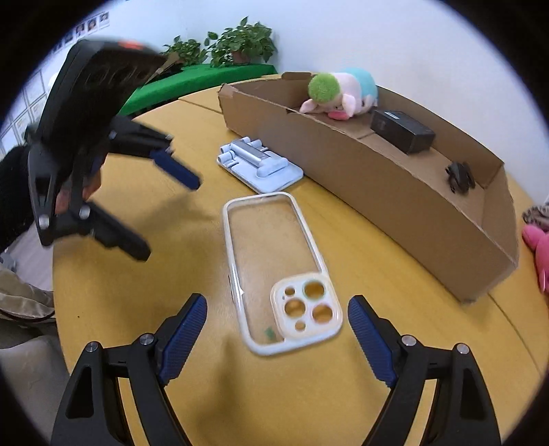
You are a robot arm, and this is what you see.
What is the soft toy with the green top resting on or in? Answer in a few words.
A cardboard box
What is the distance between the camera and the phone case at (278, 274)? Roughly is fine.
About 17 centimetres
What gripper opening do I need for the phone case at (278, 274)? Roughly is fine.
About 8 centimetres
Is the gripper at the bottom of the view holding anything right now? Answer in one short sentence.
No, its two black fingers are open and holding nothing.
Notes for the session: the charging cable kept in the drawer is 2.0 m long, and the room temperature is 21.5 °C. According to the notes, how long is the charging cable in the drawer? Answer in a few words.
2.0 m
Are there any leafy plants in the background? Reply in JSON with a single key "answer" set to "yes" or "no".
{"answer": "yes"}
